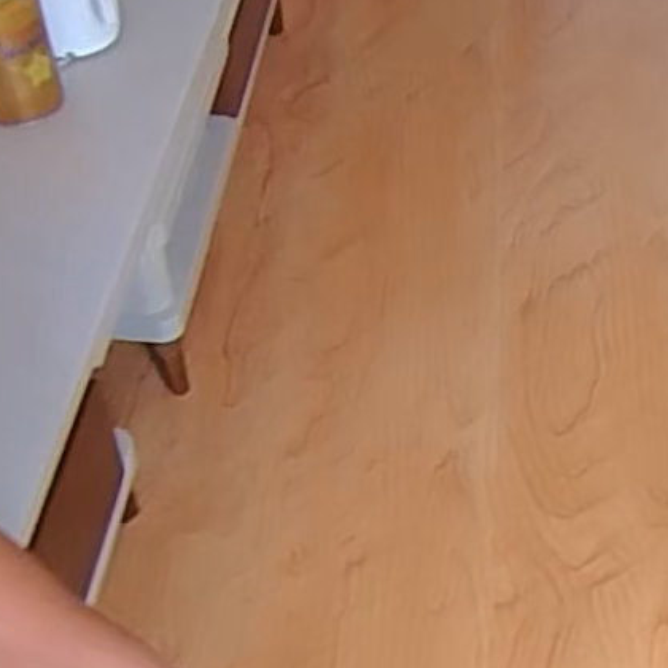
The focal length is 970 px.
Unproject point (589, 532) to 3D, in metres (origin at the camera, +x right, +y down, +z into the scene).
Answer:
(0.397, 0.308, 1.493)

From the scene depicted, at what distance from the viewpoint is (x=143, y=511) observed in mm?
1524

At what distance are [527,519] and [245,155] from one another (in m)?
1.00

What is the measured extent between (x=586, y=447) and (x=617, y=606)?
27.0cm

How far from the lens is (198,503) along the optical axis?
1.53m

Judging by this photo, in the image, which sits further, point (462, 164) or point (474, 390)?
point (462, 164)

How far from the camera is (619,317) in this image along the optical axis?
70.77 inches

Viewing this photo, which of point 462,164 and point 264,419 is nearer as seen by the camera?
point 264,419

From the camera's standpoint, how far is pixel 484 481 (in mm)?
1526

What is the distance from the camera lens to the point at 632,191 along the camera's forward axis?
201.6cm

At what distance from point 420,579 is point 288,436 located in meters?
0.34

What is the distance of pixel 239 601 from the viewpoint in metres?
1.43

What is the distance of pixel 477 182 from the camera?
204.5 centimetres

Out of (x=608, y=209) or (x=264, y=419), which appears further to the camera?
(x=608, y=209)

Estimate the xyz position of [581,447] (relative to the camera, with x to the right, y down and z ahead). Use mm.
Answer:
(406, 187, 1580)

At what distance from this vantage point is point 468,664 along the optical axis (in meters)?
1.36

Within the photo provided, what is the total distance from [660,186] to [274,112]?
33.16 inches

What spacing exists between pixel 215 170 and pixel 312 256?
26.9 cm

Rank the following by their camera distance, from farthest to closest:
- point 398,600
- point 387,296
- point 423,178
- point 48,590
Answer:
point 423,178 → point 387,296 → point 398,600 → point 48,590

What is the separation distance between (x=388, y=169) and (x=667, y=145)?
616mm

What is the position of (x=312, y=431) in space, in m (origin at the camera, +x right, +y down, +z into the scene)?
(-0.035, 0.163, 1.623)

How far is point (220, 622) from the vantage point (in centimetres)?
141.3

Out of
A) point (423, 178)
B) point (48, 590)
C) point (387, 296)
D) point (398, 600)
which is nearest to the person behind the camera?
point (48, 590)
